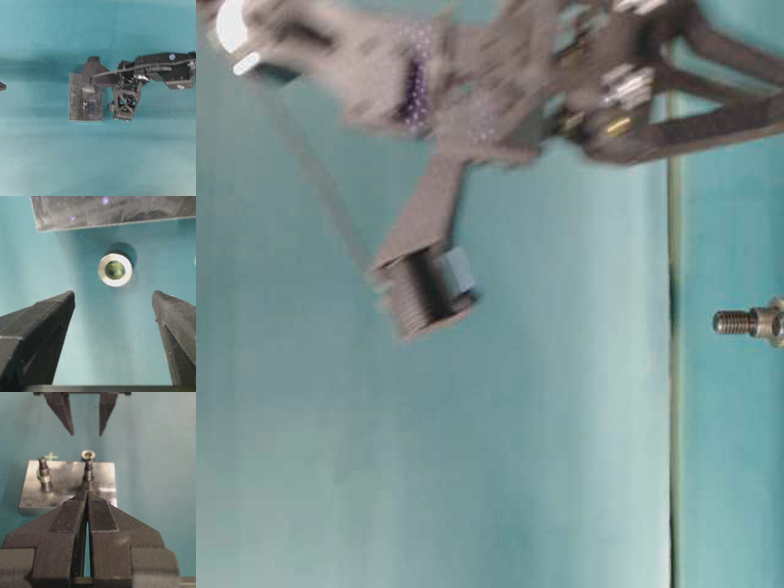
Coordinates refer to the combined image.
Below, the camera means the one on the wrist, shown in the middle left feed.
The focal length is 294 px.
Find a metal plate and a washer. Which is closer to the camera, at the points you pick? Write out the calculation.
Metal plate: pixel (144, 198), depth ~ 17.7 cm
Washer: pixel (115, 269), depth ~ 22.0 cm
Comparison: 17.7 < 22.0
Answer: metal plate
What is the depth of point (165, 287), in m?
0.222
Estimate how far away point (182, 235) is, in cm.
20.7
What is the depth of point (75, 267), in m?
0.223
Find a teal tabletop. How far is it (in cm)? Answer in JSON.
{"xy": [109, 356], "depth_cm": 24.9}
